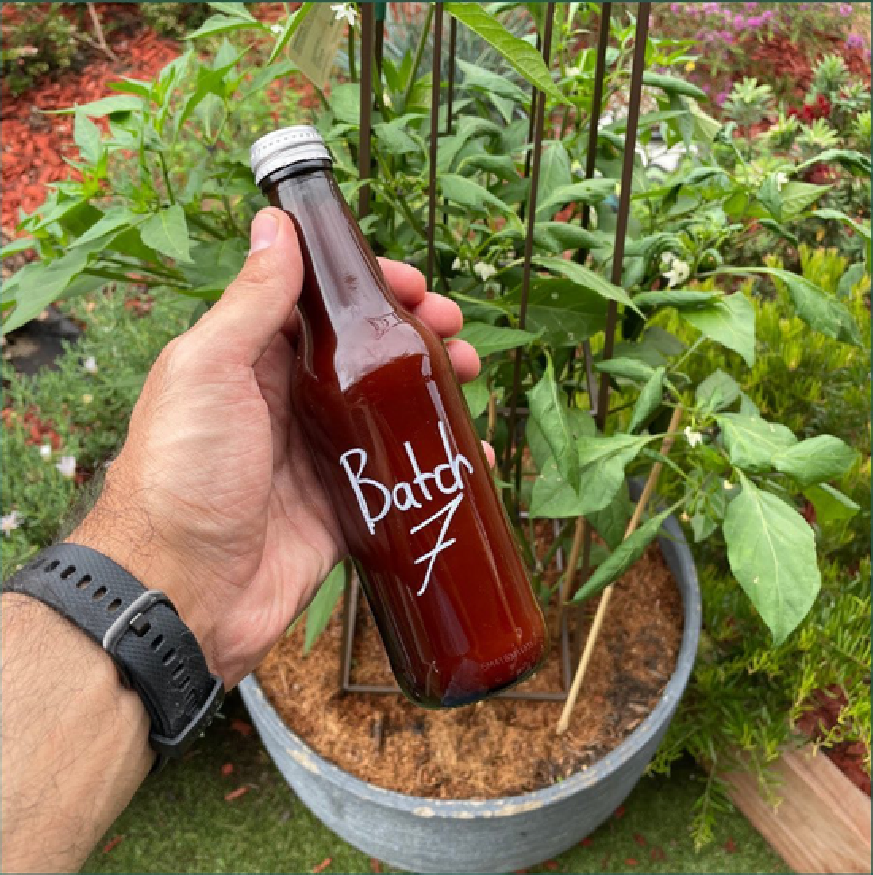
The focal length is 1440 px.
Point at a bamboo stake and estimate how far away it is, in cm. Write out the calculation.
Location: (610, 588)
Edges: (559, 734), (680, 407)
Size in pixels = √((680 - 559)² + (734 - 407)²) = 349 px
Physical size ≈ 18.8 cm
Distance from the camera = focal length · physical size / size in pixels = 1440 · 18.8 / 349 = 77.6 cm
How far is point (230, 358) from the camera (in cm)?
56.7
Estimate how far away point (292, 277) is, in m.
0.554
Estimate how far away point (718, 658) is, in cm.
88.5
